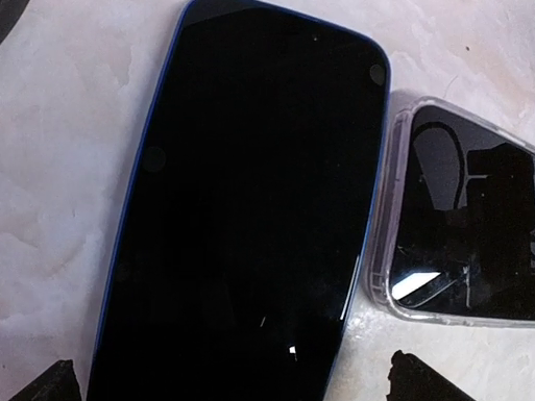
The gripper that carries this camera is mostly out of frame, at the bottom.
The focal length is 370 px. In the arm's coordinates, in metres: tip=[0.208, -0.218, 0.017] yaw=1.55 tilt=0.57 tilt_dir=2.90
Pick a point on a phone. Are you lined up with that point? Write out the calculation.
Phone: at (246, 210)
Spot straight below the gripper: (231, 373)
Error right in the image ≈ 0.005 m
Error up in the image ≈ 0.049 m
Image right, in the arm's axes = (cos(yaw), sin(yaw)) = (cos(1.55), sin(1.55)) = (0.021, 1.000)
Image up, in the arm's axes = (-sin(yaw), cos(yaw)) = (-1.000, 0.021)
Move = error right × image right + error up × image up = 0.005 × (0.021, 1.000) + 0.049 × (-1.000, 0.021) = (-0.049, 0.006) m
Goal = tip + move = (0.208, -0.218) + (-0.049, 0.006) = (0.159, -0.212) m
Length of the move = √((-0.049)² + 0.006²) = 0.049 m
Lined up (within 0.02 m)? 0.049 ≥ 0.02, so no
